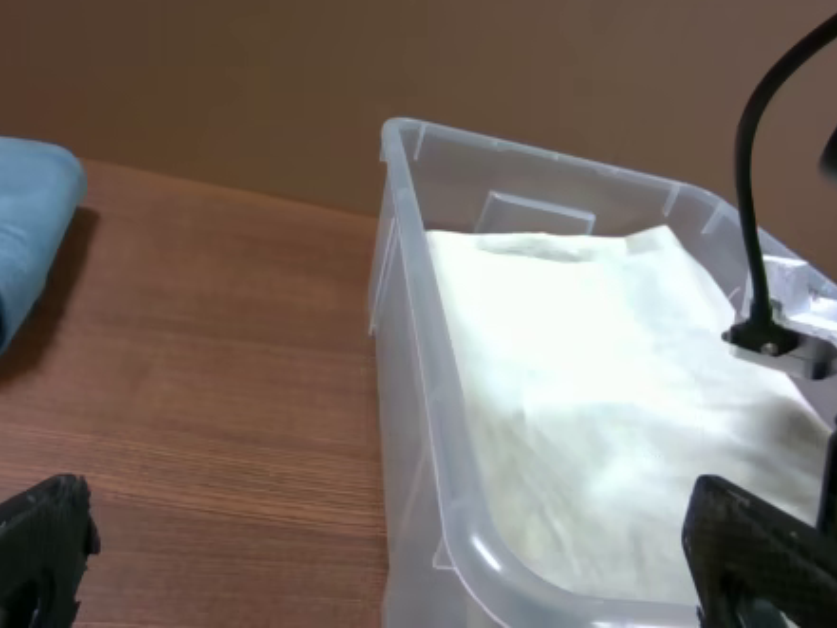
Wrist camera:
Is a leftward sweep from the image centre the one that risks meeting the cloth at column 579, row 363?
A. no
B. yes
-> A
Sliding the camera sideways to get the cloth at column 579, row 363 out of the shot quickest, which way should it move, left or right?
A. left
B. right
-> A
